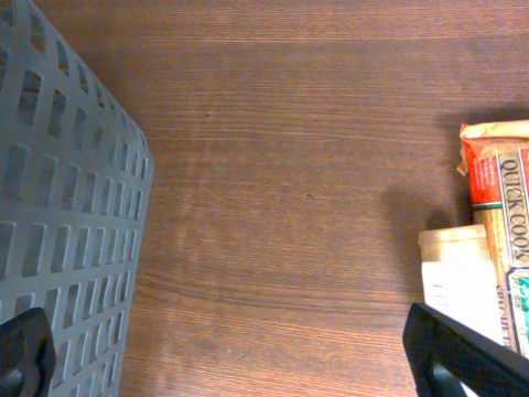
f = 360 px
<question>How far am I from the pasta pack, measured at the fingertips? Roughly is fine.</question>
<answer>About 31 cm straight-line.</answer>
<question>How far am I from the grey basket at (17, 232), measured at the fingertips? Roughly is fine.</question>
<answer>About 13 cm straight-line.</answer>
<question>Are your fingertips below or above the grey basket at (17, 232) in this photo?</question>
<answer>In the photo, the fingertips are below the grey basket at (17, 232).</answer>
